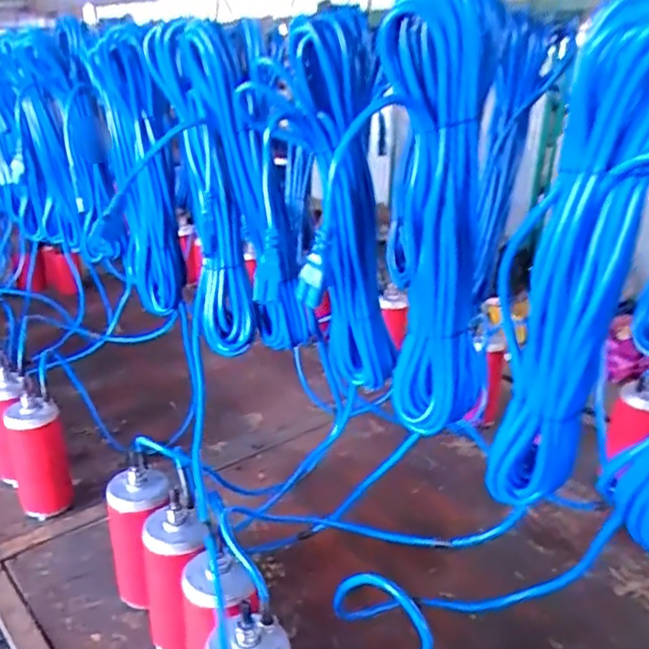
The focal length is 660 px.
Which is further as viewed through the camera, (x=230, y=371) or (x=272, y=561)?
(x=230, y=371)

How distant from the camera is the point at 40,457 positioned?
4.077 feet

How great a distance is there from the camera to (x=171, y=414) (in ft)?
4.18

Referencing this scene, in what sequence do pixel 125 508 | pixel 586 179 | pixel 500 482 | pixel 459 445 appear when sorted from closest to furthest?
pixel 586 179 → pixel 500 482 → pixel 125 508 → pixel 459 445

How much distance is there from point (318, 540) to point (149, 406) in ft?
1.71

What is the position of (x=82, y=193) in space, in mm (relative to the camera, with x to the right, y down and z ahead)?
(-333, -178, 900)

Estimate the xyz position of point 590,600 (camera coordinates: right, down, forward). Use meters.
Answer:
(0.340, 0.356, 0.849)

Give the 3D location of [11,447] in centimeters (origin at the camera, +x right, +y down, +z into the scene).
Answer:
(-63.4, 24.8, 127.1)

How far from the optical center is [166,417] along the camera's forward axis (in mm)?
1276

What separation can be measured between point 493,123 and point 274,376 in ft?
2.19

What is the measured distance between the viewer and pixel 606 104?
410 mm

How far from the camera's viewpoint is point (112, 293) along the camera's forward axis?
1.51m

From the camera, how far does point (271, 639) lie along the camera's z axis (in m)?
0.55

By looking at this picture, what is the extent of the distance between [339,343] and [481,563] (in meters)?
0.38

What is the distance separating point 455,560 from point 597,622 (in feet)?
0.59

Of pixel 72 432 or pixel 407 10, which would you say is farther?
pixel 72 432

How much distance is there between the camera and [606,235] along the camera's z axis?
443 mm

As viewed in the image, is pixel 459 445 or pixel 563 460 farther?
pixel 459 445

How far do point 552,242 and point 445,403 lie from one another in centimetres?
19.1

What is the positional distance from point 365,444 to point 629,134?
0.79m

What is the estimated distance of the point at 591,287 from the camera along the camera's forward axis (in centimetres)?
45.5

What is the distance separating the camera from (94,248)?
1107 mm

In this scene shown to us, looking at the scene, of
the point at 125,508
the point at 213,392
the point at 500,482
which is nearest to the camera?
the point at 500,482
